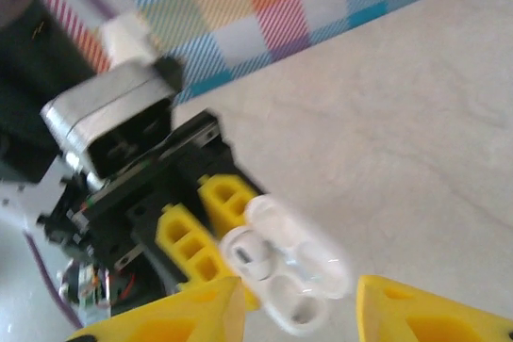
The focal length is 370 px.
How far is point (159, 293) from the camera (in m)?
0.457
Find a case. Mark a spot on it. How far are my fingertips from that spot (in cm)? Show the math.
Where the fingertips would meet: pixel (299, 295), depth ~ 9.3 cm
Case: pixel (293, 268), depth ~ 16.9 cm
Ahead = object depth - fingertip depth = 16.9 - 9.3 = 7.6 cm
Right of the fingertips ~ -0.1 cm
Down from the fingertips ~ 1.6 cm
Distance = sqrt(ahead**2 + right**2 + down**2) = sqrt(7.6**2 + (-0.1)**2 + 1.6**2) = 7.8 cm
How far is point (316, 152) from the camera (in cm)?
54.4
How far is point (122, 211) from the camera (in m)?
0.188
